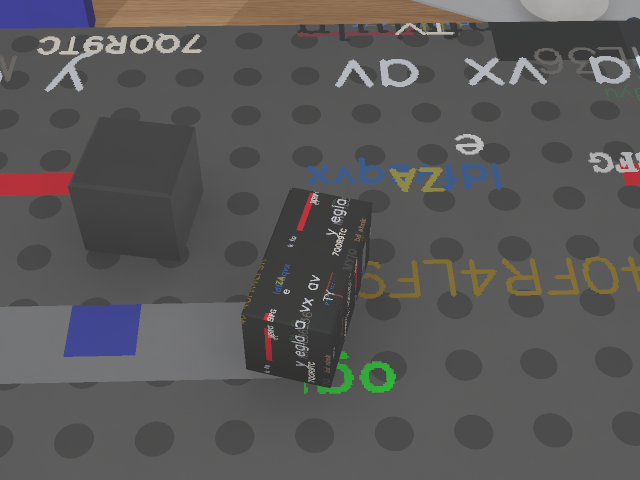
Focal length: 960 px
Operator: How far is the surface at x=317, y=221 from where the picture was taken?
Robot: 389 millimeters.
Operator: Of the surface at x=326, y=255 and the surface at x=69, y=162, which one is farther from the camera?
Robot: The surface at x=69, y=162.
Operator: From the camera's point of view, is the box at x=307, y=287 or the surface at x=318, y=185 farther away?
Robot: The surface at x=318, y=185.
